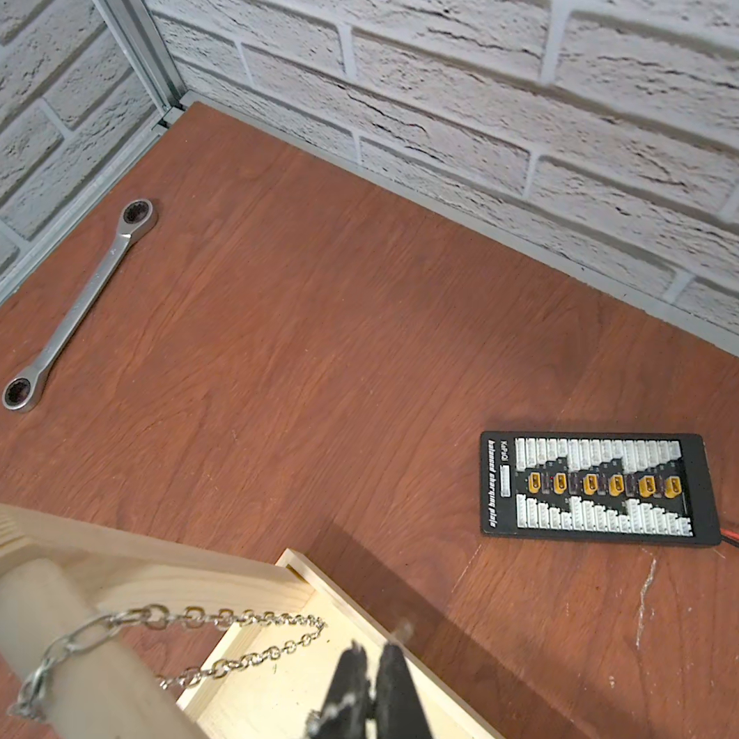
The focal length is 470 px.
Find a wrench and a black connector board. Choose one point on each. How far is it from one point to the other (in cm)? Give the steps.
Wrench: pixel (24, 389), depth ≈ 42.5 cm
Black connector board: pixel (567, 484), depth ≈ 31.1 cm
Difference across the image ≈ 44.9 cm
Depth difference = 42.5 - 31.1 = 11.4 cm
Distance = sqrt(difference across the image^2 + depth difference^2) = sqrt(44.9^2 + 11.4^2) = 46.3 cm
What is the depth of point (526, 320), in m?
0.38
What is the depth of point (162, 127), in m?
0.55
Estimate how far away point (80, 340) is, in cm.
43.5
